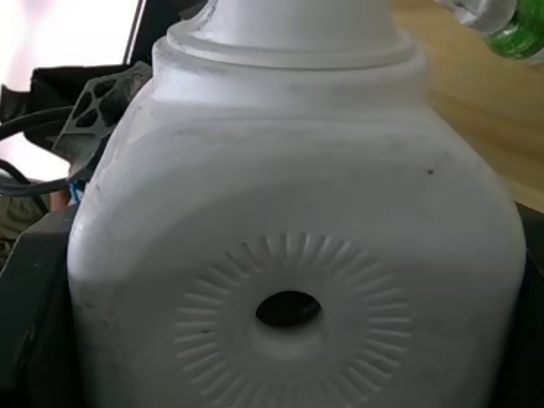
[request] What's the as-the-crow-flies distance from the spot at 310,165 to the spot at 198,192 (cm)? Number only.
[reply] 1.2
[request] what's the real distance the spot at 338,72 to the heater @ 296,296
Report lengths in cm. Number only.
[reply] 2.8
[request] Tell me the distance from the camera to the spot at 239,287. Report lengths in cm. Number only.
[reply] 6.8
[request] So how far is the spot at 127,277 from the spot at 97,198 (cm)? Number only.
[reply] 1.0
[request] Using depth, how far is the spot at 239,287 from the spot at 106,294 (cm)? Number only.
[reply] 1.5
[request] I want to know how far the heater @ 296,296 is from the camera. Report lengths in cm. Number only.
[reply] 7.3
